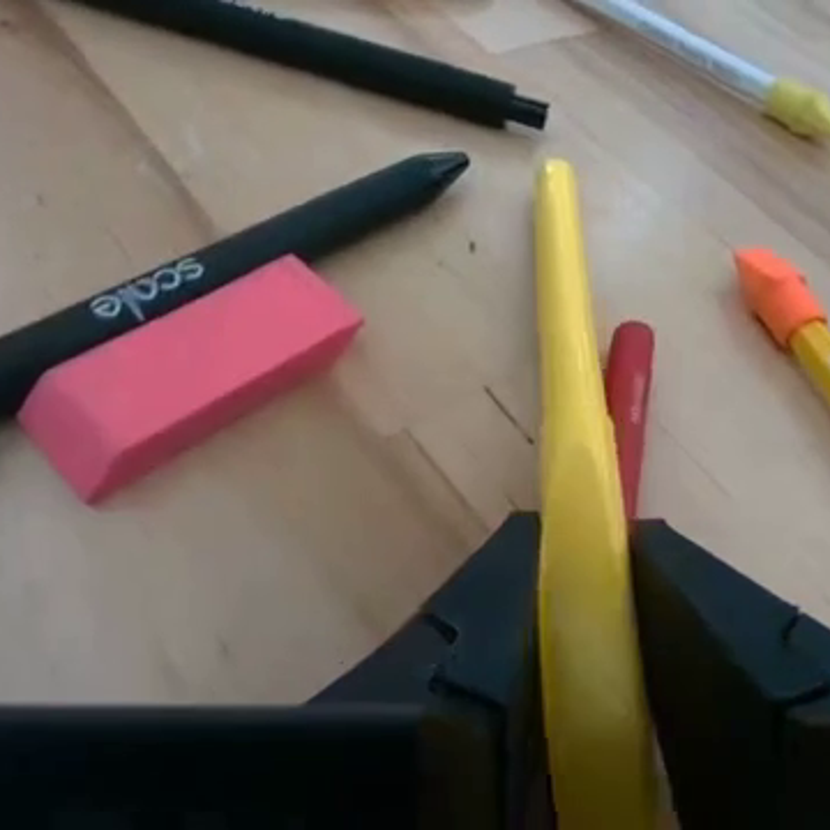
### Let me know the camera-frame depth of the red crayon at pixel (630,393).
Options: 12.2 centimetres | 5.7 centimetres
12.2 centimetres

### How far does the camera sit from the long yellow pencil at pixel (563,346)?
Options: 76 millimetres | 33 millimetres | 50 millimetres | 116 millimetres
116 millimetres

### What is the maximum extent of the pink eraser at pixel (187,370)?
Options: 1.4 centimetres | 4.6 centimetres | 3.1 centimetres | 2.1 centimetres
4.6 centimetres

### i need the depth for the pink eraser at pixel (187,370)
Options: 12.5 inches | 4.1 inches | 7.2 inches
4.1 inches

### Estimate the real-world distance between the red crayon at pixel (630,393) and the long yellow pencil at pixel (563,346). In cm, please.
1.4 centimetres

